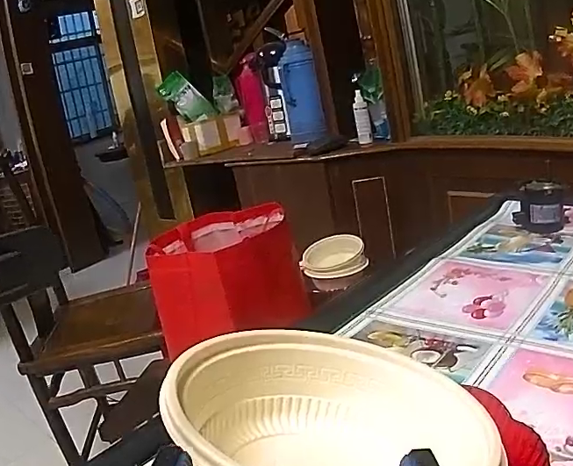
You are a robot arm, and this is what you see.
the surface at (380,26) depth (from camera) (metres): 1.5
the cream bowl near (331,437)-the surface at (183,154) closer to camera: cream bowl near (331,437)
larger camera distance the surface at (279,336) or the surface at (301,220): surface at (301,220)
